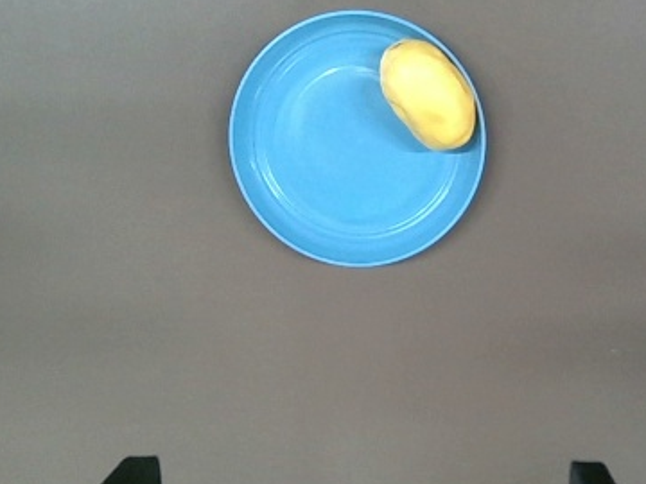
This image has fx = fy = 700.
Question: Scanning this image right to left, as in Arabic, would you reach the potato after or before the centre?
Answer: before

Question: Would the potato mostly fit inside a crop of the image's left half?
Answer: no

